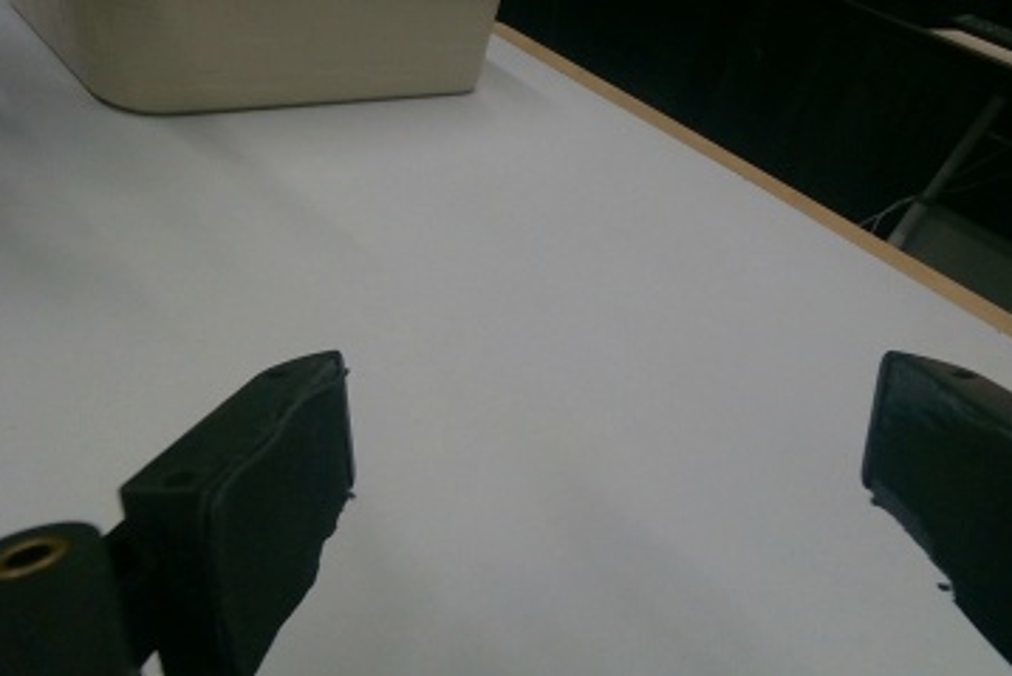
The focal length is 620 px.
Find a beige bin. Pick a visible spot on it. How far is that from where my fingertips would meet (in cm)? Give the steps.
Where the fingertips would meet: pixel (604, 375), depth ~ 11.2 cm
Beige bin: pixel (261, 46), depth ~ 32.1 cm
Ahead = object depth - fingertip depth = 32.1 - 11.2 = 20.9 cm
Right of the fingertips ~ -16.3 cm
Down from the fingertips ~ -16.0 cm
Distance = sqrt(ahead**2 + right**2 + down**2) = sqrt(20.9**2 + (-16.3)**2 + (-16.0)**2) = 31.0 cm
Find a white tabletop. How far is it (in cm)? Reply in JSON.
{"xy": [552, 315], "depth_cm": 27.4}
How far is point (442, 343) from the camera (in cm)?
24.1
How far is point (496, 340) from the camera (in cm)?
25.2
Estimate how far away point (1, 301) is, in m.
0.200
